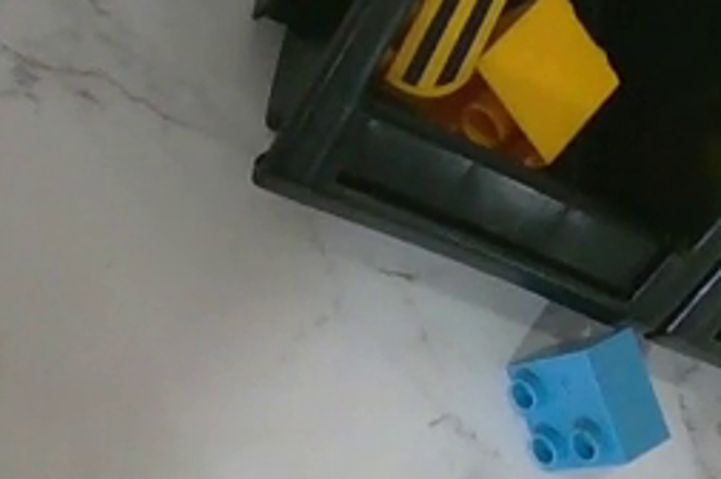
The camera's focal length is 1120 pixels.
Q: Nudging the light blue brick @ (x=588, y=400) so it sits nearer the image's vertical centre line means moving it which way, left or right?
A: left
Q: Suppose the right side of the image were blacked out. Would the light blue brick @ (x=588, y=400) be hidden?
A: yes
